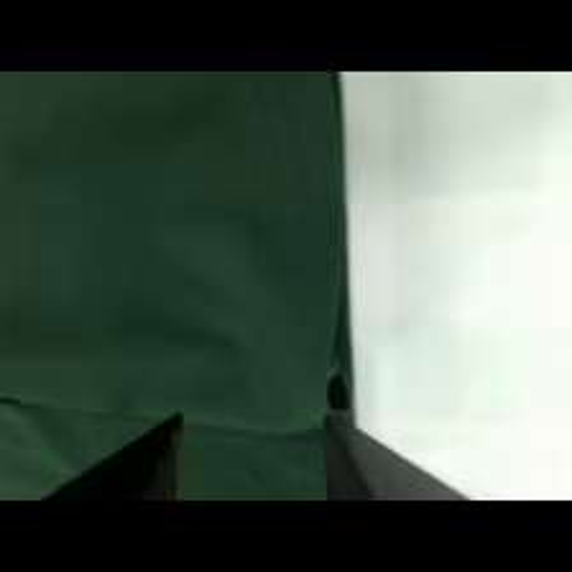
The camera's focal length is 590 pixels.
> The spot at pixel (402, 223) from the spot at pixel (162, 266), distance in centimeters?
~9.0 cm
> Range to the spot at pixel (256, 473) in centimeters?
~25.6 cm
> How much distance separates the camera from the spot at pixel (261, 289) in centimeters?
~21.3 cm
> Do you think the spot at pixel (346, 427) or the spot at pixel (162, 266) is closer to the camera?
the spot at pixel (346, 427)
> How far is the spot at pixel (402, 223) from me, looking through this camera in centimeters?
~18.4 cm
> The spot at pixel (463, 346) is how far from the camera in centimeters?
~19.8 cm
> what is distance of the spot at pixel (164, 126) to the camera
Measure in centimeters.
~19.8 cm
